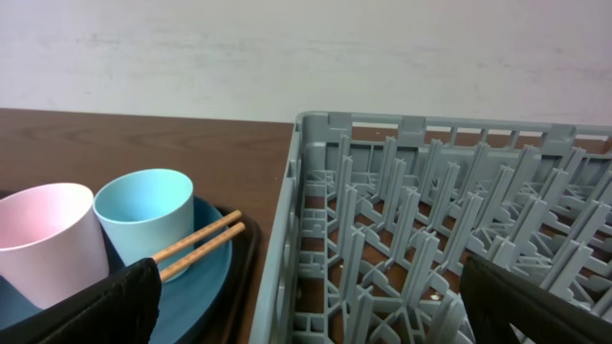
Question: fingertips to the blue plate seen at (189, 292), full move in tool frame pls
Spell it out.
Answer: left: one hundred two millimetres, down: one hundred forty-two millimetres and forward: one hundred thirty-two millimetres

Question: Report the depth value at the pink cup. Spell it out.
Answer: two hundred twenty-one millimetres

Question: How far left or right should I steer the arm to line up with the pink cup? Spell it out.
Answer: left: one hundred eighty millimetres

